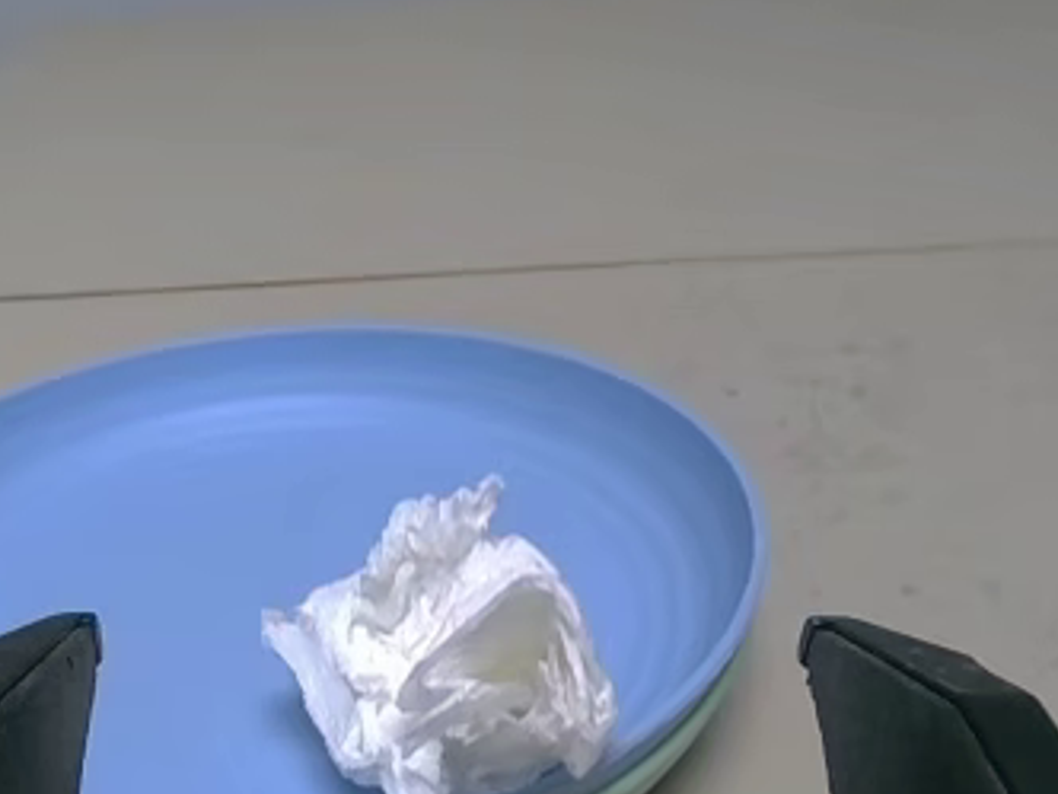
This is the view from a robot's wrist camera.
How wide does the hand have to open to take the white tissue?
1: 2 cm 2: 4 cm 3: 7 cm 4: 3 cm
2
